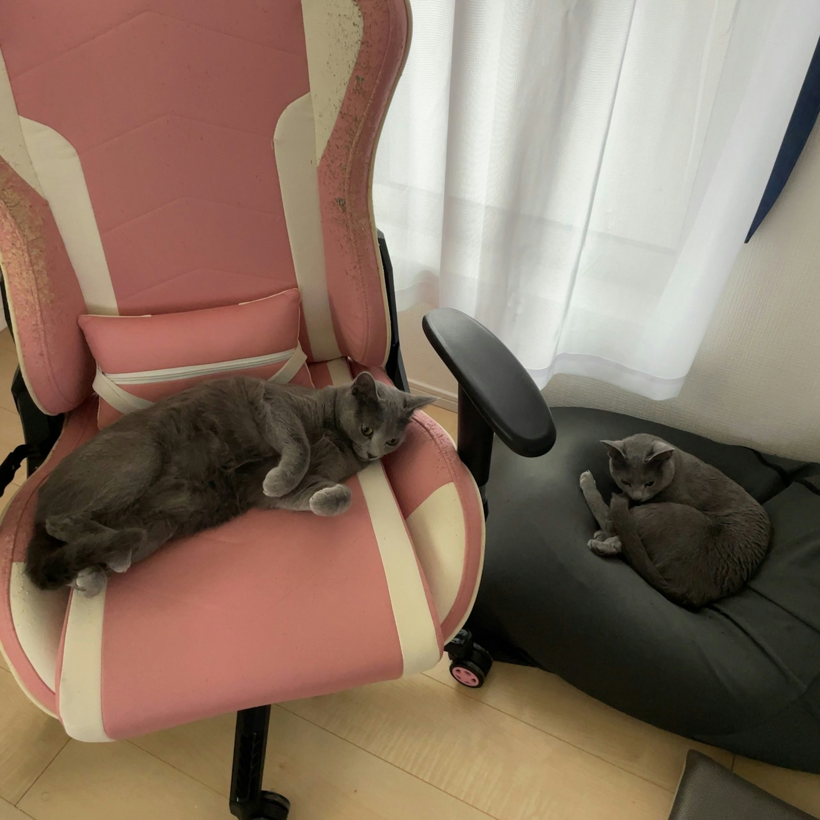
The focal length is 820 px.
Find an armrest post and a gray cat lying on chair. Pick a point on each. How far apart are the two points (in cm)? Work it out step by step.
Armrest post: at (474, 442), depth ≈ 96.8 cm
Gray cat lying on chair: at (206, 468), depth ≈ 101.1 cm
Offset in the image plane ≈ 33.0 cm
Depth offset = 101.1 - 96.8 = 4.3 cm
Distance = √(offset in the image plane² + depth offset²) = √(33.0² + 4.3²) = 33.3 cm
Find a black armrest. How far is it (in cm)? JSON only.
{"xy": [489, 393], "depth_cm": 87.7}
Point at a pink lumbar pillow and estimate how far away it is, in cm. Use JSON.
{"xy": [194, 350], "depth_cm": 105.4}
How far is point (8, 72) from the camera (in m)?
0.884
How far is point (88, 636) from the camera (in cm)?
86.9
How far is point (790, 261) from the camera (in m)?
1.222
